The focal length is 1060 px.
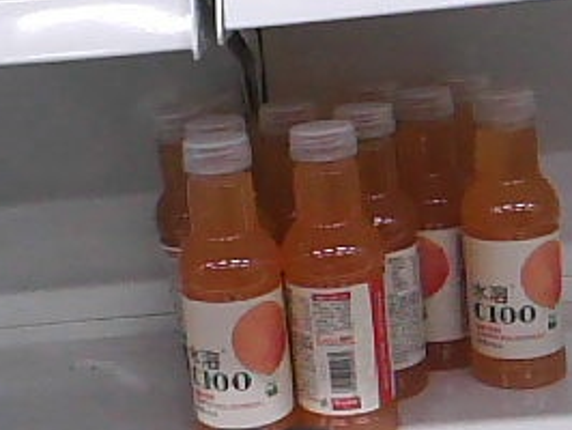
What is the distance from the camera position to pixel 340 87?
832 millimetres

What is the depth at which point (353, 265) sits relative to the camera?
623mm

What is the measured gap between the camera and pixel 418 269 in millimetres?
699

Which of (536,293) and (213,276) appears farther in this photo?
(536,293)

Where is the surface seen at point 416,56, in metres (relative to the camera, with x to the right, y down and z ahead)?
(0.100, -0.122, 0.826)

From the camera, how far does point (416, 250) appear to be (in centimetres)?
70.1

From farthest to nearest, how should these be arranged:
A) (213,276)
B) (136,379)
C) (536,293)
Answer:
(136,379)
(536,293)
(213,276)

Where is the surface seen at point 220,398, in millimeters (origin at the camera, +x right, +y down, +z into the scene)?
(-40, 112, 639)

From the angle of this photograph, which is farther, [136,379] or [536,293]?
[136,379]

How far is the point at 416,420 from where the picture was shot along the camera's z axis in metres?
0.677

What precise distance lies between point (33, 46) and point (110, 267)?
418 millimetres

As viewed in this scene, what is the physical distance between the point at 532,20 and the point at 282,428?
375mm

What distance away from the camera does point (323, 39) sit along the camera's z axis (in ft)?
2.699

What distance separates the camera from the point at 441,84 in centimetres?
82.5

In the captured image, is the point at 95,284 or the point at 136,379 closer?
the point at 136,379

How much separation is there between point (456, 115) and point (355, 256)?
0.525ft

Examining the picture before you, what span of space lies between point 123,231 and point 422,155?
26.9 cm

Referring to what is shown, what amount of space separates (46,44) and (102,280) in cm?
42.4

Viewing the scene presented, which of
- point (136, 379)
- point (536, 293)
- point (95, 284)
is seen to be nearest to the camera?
point (536, 293)

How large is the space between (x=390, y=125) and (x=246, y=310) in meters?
0.158

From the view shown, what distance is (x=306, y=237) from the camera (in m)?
0.627

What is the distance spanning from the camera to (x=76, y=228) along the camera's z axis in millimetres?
862

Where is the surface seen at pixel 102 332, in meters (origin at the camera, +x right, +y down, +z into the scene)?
(-0.152, 0.097, 0.872)
